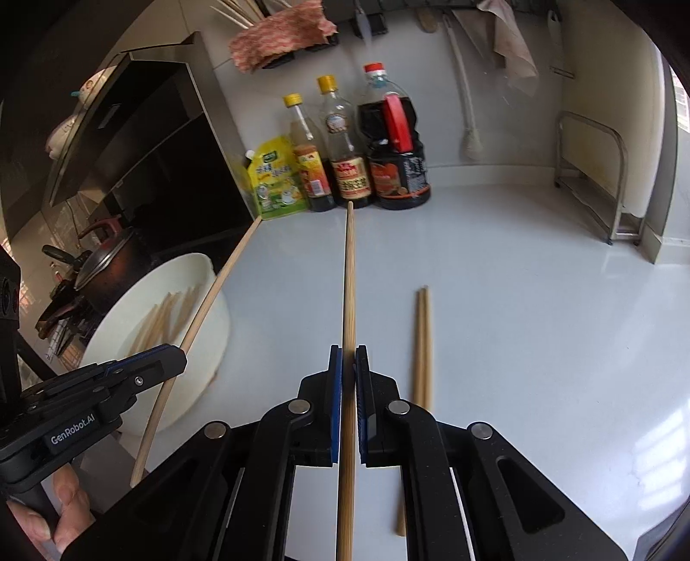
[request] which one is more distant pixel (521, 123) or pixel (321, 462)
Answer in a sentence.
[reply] That would be pixel (521, 123).
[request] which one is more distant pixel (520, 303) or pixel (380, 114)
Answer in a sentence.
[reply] That would be pixel (380, 114).
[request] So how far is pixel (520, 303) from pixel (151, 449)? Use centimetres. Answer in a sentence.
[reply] The distance is about 44.5 centimetres.
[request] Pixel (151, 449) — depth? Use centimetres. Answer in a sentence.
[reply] That's 20.7 centimetres.
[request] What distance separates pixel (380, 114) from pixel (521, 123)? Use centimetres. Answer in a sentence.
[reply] My estimate is 27.9 centimetres.
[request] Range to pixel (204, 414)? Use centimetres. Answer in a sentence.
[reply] Pixel (204, 414) sits about 23.5 centimetres away.
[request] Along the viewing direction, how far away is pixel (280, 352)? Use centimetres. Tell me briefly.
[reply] Approximately 27.5 centimetres.
